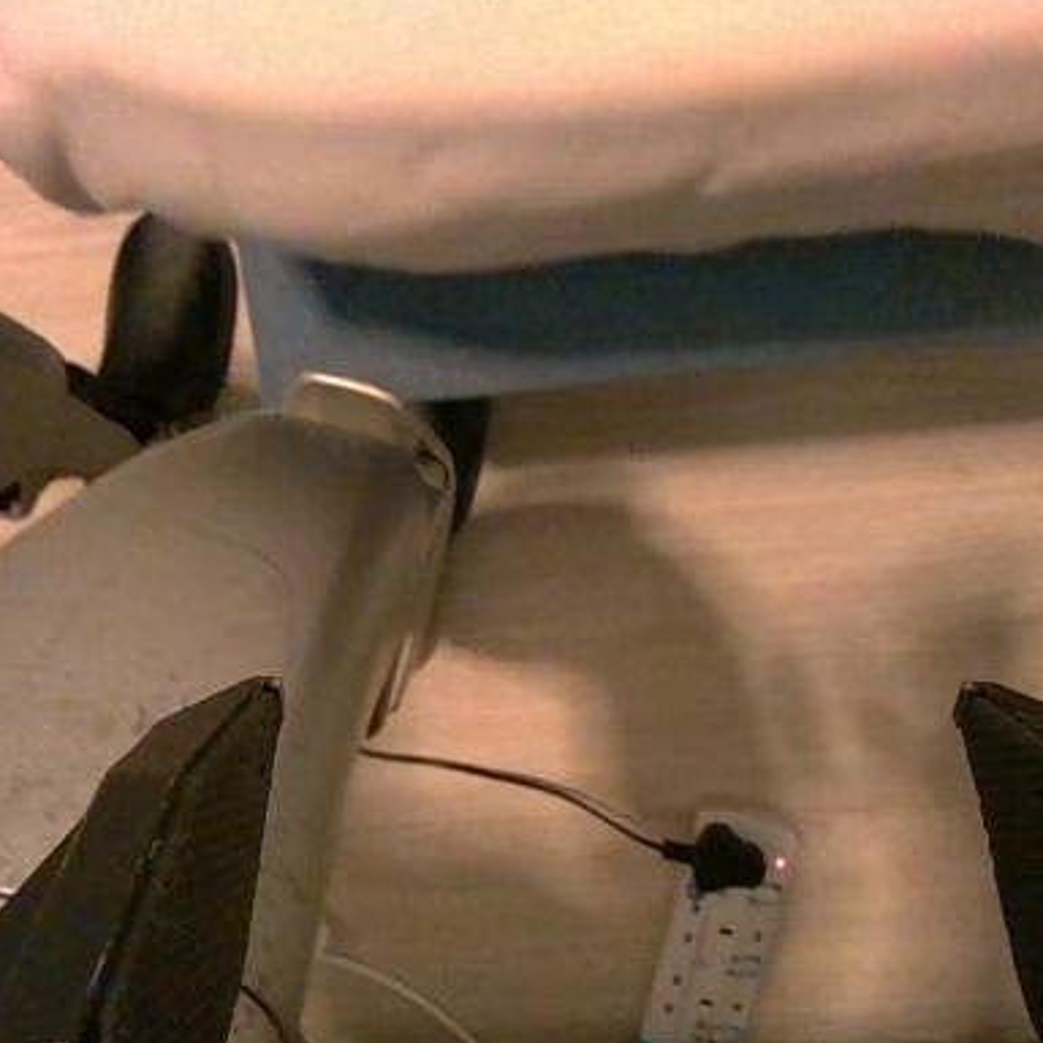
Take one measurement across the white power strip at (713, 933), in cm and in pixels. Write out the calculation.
Physical size ≈ 6.3 cm
Edge pixels: (672, 922), (769, 948)
Size in pixels = √((769 − 672)² + (948 − 922)²) = 100 px
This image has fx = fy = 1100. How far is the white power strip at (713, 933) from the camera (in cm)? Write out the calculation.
Distance = focal length × physical size ÷ size in pixels = 1100 × 6.3 ÷ 100 = 69.3 cm
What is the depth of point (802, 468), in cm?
62.3
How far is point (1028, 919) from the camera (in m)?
0.098
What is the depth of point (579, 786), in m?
0.666
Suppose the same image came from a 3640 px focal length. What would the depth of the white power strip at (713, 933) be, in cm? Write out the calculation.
Distance = focal length × physical size ÷ size in pixels = 3640 × 6.3 ÷ 100 = 229.3 cm
